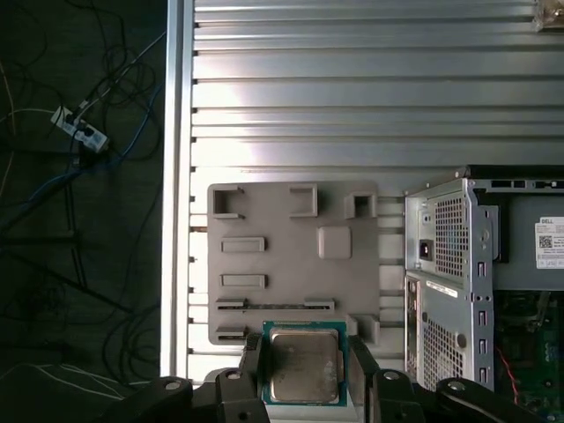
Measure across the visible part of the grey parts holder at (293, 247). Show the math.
Actual span ≈ 21.7 cm
Edge pixels: (208, 264), (378, 259)
Apparent span = √((378 − 208)² + (264 − 259)²) = 170 px
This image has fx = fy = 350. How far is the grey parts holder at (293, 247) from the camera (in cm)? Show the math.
Distance from the camera = focal length × actual span ÷ apparent span = 350 × 21.7 ÷ 170 = 44.7 cm
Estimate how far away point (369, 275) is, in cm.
44.0
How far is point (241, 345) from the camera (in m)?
0.451
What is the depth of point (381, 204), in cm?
44.9
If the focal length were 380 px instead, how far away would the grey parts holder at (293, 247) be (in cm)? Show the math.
Distance from the camera = focal length × actual span ÷ apparent span = 380 × 21.7 ÷ 170 = 48.5 cm
